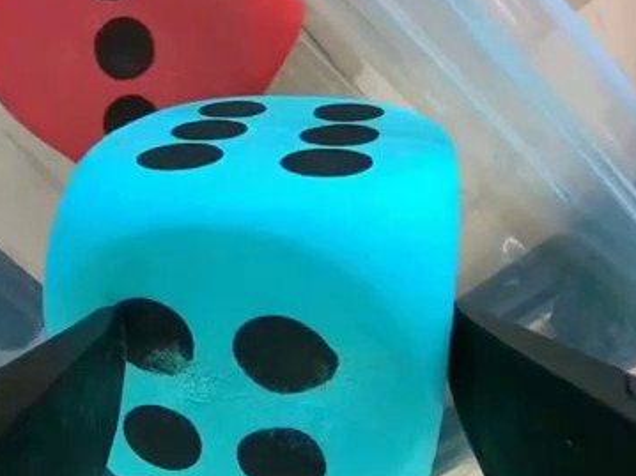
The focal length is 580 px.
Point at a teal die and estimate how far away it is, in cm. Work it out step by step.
Location: (254, 307)
Edges: (45, 291), (451, 329)
Apparent span = √((451 - 45)² + (329 - 291)²) = 408 px
Actual span ≈ 7.5 cm
Depth = focal length × actual span / apparent span = 580 × 7.5 / 408 = 10.7 cm
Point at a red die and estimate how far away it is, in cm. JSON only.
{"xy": [137, 39], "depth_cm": 16.6}
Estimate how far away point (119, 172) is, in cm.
11.0
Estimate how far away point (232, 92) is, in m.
0.169
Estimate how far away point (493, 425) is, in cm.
8.8
